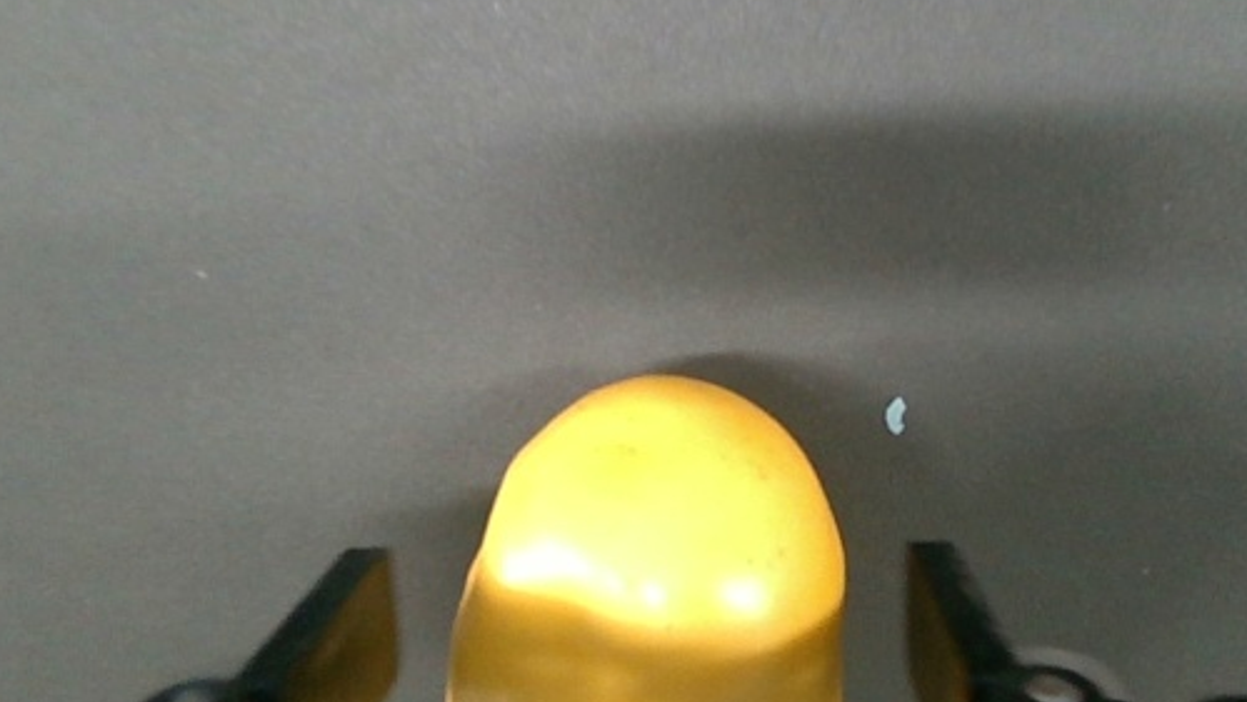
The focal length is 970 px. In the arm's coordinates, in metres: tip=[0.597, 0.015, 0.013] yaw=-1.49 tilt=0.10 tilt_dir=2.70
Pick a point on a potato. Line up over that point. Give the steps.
Potato: pixel (650, 603)
Where the gripper would land: (654, 616)
Gap right in the picture ≈ 0.003 m
Gap up in the picture ≈ 0.020 m
Picture right, in the arm's axes = (cos(yaw), sin(yaw)) = (cos(-1.49), sin(-1.49)) = (0.081, -0.997)
Picture up, in the arm's axes = (-sin(yaw), cos(yaw)) = (0.997, 0.081)
Move = gap right × picture right + gap up × picture up = 0.003 × (0.081, -0.997) + 0.020 × (0.997, 0.081) = (0.020, -0.001) m
New position = tip + move = (0.597, 0.015) + (0.020, -0.001) = (0.617, 0.014) m
Length of the move = √(0.020² + (-0.001)²) = 0.02002 m
Already lined up (within 0.02 m)? 0.02002 ≥ 0.02, so no
